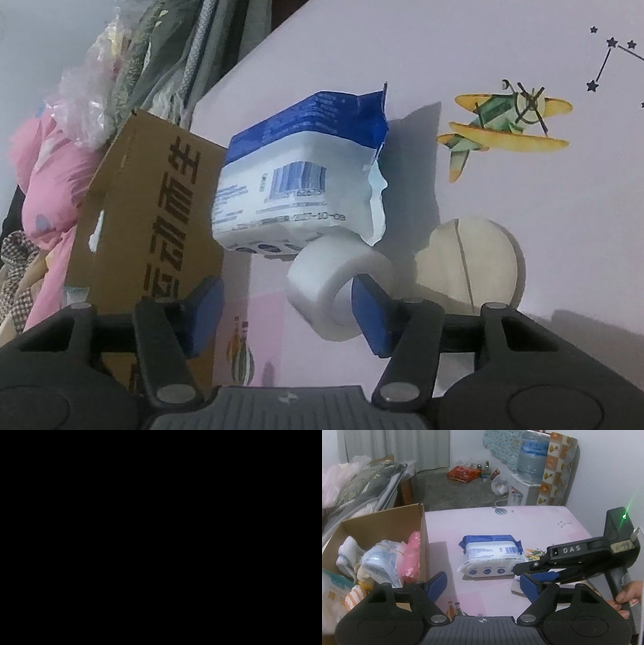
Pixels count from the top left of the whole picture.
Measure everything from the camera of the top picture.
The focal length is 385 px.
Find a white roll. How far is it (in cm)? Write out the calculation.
Pixel: (332, 281)
Opposite edges: (306, 322), (368, 245)
Size in pixels = sqrt((368 - 306)^2 + (322 - 245)^2) = 99 px
Real size: about 4.0 cm
Depth = focal length * real size / size in pixels = 385 * 4.0 / 99 = 15.6 cm
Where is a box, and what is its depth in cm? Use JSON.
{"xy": [148, 220], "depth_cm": 28.4}
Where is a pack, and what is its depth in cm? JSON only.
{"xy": [302, 174], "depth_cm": 17.4}
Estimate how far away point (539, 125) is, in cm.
13.8
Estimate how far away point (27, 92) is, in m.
2.226
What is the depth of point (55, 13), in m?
2.394
